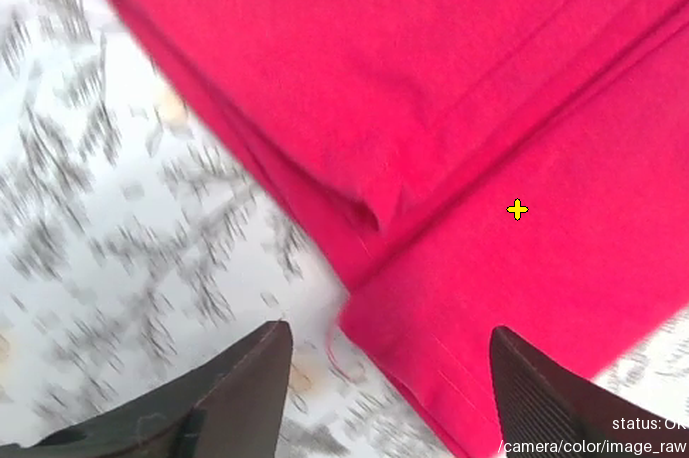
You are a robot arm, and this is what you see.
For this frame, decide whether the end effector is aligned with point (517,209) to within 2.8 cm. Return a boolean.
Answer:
false
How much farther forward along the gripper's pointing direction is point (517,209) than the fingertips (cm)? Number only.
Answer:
5.6
